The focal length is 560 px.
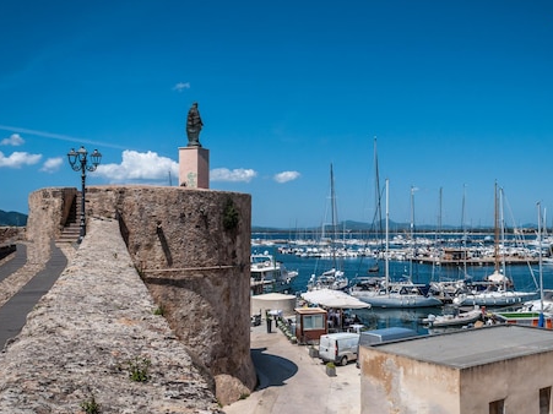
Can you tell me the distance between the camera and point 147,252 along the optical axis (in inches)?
625

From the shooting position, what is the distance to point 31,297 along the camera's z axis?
361 inches

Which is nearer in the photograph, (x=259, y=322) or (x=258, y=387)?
(x=258, y=387)

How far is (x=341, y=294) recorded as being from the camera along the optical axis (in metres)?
38.5

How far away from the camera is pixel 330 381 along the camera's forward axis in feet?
69.9

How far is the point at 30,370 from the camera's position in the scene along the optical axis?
11.4 ft

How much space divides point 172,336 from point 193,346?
38.9 ft

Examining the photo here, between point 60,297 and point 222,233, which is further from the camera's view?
point 222,233

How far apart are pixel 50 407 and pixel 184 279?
13.5 meters

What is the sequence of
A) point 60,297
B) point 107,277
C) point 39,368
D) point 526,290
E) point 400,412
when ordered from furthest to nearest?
point 526,290 > point 400,412 > point 107,277 > point 60,297 > point 39,368

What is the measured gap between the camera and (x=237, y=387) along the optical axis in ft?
58.0

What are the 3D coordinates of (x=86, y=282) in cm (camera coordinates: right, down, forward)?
(-232, 93, 704)

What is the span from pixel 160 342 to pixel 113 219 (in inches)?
456

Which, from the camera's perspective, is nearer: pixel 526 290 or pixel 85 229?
pixel 85 229

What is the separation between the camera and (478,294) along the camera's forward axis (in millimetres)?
51337

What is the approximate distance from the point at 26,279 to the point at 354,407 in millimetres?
11064

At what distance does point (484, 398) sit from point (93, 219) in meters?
11.3

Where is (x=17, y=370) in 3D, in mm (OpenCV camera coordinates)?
(-1543, 981, 3471)

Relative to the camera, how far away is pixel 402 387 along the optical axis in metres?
15.0

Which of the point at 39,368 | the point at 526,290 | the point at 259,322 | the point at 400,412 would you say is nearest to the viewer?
the point at 39,368

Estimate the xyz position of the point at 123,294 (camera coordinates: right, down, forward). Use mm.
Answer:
(-1740, 1002, 6524)

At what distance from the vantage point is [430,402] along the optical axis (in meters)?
14.1

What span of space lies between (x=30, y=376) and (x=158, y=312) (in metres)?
2.77
